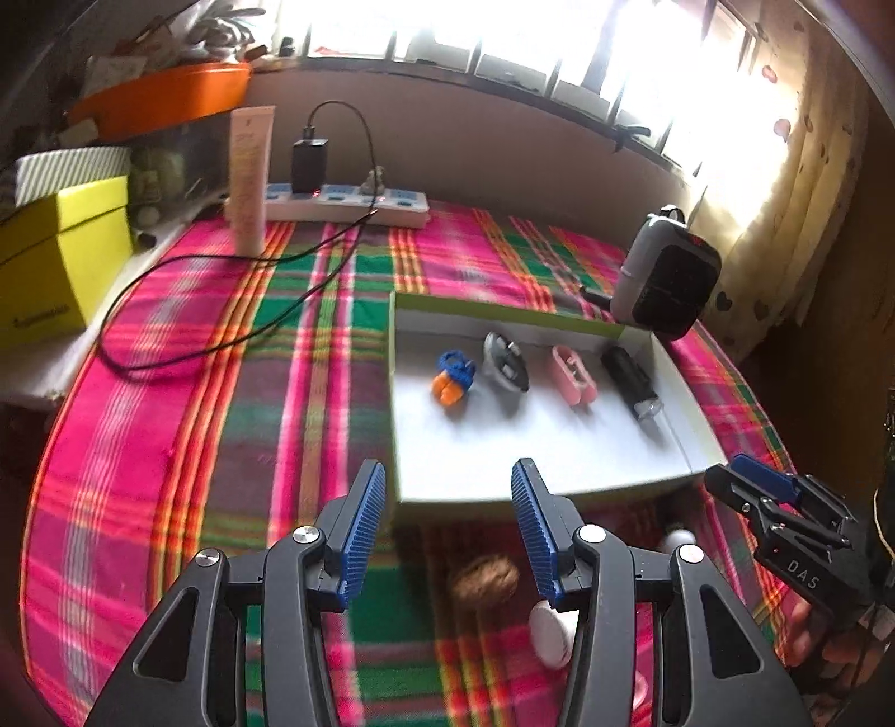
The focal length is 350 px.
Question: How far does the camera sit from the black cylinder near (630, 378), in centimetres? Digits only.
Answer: 25.6

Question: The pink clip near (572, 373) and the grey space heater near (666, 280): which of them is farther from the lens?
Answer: grey space heater

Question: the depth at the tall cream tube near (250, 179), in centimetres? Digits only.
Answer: 22.6

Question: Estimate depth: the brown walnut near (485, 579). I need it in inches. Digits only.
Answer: 4.9

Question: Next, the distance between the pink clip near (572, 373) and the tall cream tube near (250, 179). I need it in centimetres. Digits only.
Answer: 31.4

